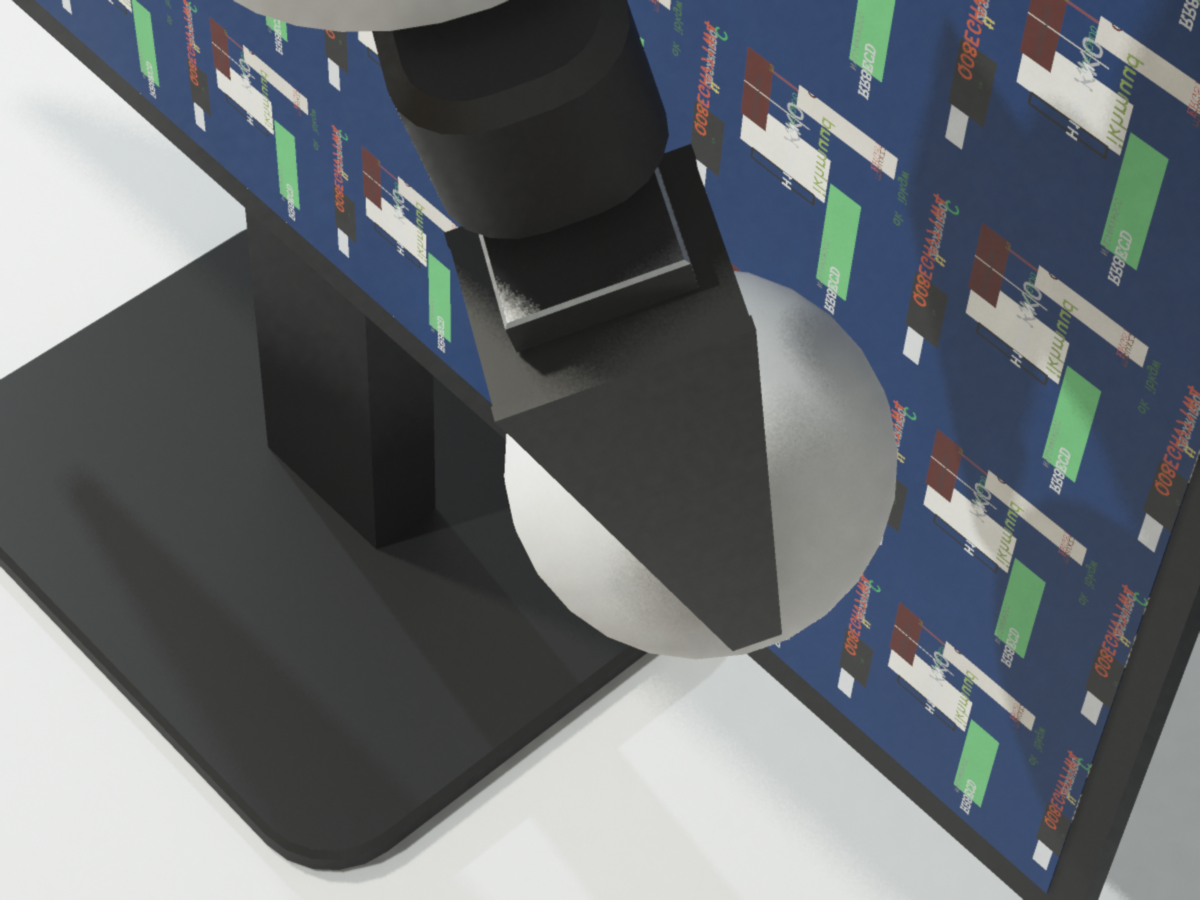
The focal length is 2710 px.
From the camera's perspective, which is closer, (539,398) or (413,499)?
(539,398)

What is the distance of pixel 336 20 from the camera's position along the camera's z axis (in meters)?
0.320

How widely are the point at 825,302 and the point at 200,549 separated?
0.346m

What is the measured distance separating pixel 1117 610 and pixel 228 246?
468mm

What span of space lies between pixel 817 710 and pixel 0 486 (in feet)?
1.060

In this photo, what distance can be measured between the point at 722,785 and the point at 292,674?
13.6cm

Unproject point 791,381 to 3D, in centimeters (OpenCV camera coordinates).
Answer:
(3.1, -1.1, 43.5)

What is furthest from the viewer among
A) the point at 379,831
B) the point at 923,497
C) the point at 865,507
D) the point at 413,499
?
the point at 413,499

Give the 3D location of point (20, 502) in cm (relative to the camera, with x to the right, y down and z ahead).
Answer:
(-18.6, 1.7, 87.1)

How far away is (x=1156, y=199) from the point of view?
47.3 centimetres

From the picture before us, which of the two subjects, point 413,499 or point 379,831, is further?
point 413,499

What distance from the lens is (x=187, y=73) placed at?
75.3 cm

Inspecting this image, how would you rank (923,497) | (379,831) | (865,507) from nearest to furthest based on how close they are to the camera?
(865,507)
(923,497)
(379,831)

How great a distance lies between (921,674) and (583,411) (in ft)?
1.002

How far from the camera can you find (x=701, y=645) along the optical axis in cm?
44.9

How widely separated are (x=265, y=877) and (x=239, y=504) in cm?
13.1

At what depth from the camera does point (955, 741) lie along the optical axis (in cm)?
62.9

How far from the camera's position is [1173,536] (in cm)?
52.3

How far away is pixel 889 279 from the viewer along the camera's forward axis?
0.548 metres

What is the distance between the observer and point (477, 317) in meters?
0.338

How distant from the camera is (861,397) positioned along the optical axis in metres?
0.444

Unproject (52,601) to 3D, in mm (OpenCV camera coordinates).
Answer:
(-171, 47, 848)
